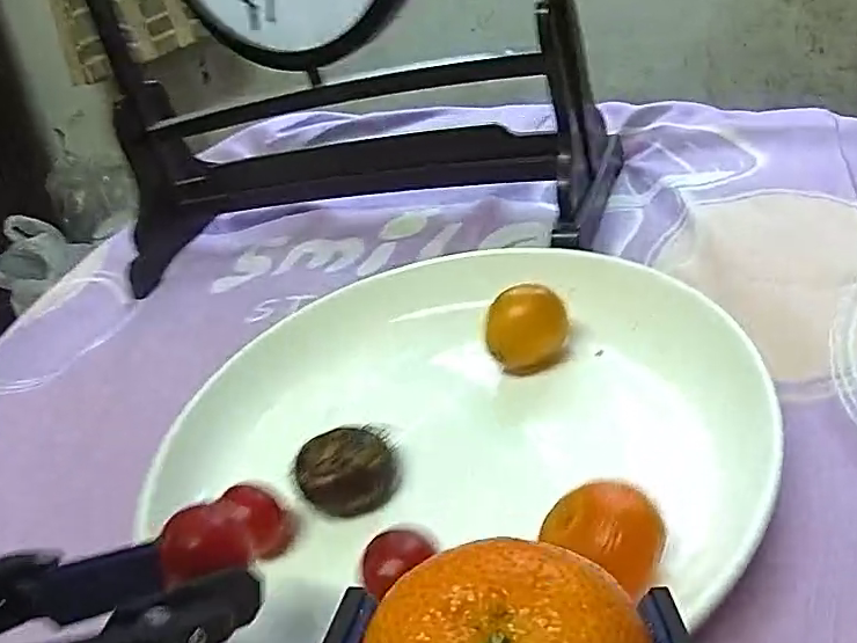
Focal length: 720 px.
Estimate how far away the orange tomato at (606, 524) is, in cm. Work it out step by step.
Actual size: about 3.7 cm
Edges: (561, 497), (660, 558)
Size in the image = sqrt((660 - 561)^2 + (558 - 497)^2) = 116 px
Depth = focal length * actual size / size in the image = 720 * 3.7 / 116 = 23.0 cm
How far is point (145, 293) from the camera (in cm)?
50.4
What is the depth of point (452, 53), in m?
1.005
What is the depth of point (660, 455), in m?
0.276
